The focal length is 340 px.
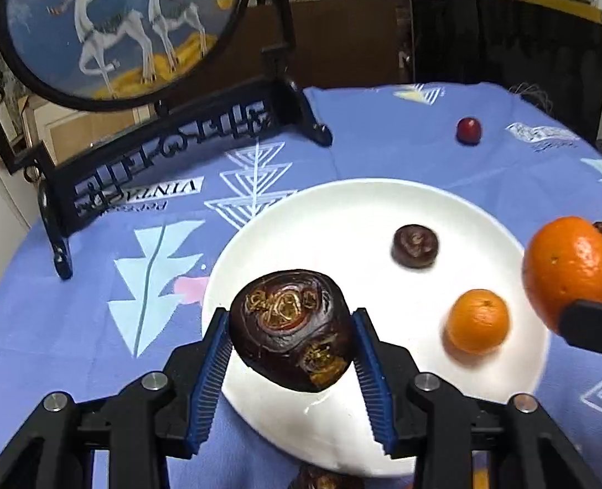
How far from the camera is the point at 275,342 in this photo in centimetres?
10.3

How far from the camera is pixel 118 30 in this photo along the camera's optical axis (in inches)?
10.97

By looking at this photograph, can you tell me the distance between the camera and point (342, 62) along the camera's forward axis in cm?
102.4

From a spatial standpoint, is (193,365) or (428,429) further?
(193,365)

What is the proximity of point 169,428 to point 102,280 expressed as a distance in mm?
304

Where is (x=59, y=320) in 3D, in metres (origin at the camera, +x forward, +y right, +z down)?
(0.276, -0.244, 0.079)

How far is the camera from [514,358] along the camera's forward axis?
195 mm

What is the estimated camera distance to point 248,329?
0.11 m

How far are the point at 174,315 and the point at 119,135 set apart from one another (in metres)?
0.23

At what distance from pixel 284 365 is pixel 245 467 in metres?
0.13

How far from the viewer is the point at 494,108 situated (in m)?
0.49

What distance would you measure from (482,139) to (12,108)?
1573 millimetres

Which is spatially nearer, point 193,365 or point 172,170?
point 193,365

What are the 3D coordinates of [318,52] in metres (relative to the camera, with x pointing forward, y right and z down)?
(0.999, 0.064, -0.635)

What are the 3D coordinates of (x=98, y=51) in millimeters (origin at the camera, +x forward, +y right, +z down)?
(279, -221, -210)

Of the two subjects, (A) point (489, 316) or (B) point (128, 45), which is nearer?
(A) point (489, 316)

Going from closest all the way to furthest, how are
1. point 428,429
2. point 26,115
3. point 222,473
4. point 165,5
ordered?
point 428,429 < point 222,473 < point 165,5 < point 26,115

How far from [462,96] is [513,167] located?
0.807ft

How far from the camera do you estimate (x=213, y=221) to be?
0.36 meters

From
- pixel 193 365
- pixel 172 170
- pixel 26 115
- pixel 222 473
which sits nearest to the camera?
pixel 193 365

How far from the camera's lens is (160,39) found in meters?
0.31

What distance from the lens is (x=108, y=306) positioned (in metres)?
0.28

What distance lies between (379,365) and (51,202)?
39.5 cm
